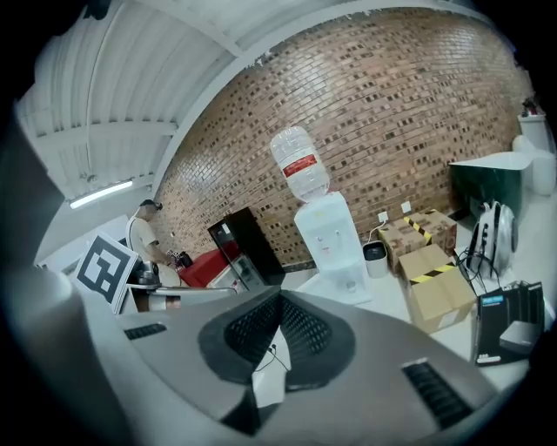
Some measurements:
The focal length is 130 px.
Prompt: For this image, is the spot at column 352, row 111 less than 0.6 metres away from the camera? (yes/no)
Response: no

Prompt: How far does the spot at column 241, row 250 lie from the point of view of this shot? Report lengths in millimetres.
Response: 1250 millimetres

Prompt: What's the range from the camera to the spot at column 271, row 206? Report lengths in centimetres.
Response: 141.1 centimetres

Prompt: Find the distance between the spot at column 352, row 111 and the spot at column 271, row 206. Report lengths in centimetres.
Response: 116.8 centimetres

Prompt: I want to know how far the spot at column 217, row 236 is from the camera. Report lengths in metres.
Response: 1.324 metres

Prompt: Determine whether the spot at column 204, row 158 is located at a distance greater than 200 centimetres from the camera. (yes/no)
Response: no

